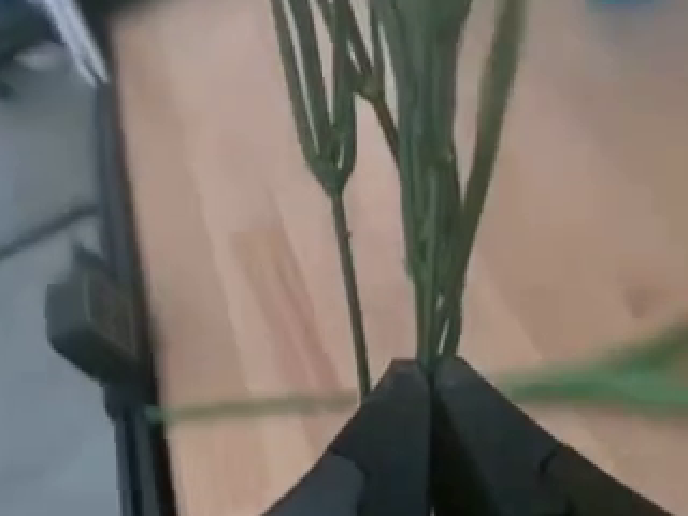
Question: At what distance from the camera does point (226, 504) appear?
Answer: ~32.8 cm.

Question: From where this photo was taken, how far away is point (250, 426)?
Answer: ~35.0 cm.

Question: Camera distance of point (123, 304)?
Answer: ~40.0 cm.

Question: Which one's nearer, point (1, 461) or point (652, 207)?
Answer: Point (652, 207).

